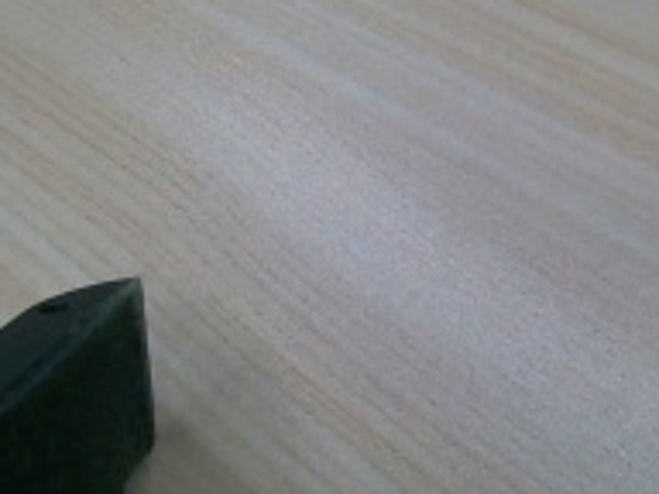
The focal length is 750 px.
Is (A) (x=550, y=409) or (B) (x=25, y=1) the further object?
(B) (x=25, y=1)

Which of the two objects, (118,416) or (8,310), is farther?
(8,310)

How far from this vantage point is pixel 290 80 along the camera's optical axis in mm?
128

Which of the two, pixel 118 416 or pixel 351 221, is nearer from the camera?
pixel 118 416

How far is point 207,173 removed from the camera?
0.396ft

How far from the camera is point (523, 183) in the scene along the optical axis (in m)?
0.113

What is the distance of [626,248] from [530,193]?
1.7cm

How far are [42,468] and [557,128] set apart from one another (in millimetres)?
88

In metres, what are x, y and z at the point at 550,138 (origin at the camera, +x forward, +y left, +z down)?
(0.117, -0.036, -0.017)

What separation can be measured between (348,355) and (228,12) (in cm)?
6.9

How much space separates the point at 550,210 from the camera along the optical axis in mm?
111

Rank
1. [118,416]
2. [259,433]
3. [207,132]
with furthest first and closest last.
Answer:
1. [207,132]
2. [259,433]
3. [118,416]

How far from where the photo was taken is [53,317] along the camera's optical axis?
7.3 cm

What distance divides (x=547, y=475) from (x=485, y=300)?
26mm

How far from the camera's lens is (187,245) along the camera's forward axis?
11.5cm

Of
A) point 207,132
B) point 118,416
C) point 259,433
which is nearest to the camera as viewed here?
point 118,416

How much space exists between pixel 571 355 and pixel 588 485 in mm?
18

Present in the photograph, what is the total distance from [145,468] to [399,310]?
0.130 feet

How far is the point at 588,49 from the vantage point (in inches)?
4.91

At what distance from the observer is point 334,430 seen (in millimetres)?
99

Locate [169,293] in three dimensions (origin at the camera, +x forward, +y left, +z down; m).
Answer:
(0.111, 0.022, 0.007)

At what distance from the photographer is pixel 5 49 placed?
138 mm

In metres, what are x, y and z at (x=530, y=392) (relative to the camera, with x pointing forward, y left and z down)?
(0.098, -0.027, 0.020)
